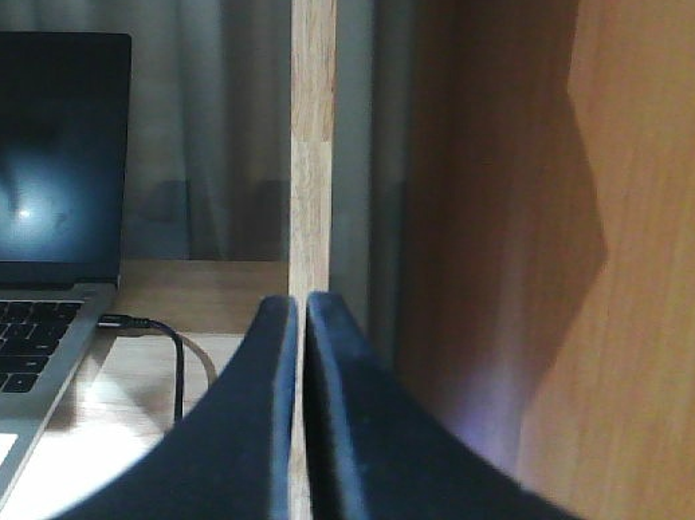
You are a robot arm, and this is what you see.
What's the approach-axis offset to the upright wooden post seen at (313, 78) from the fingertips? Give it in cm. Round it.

17 cm in the pointing direction.

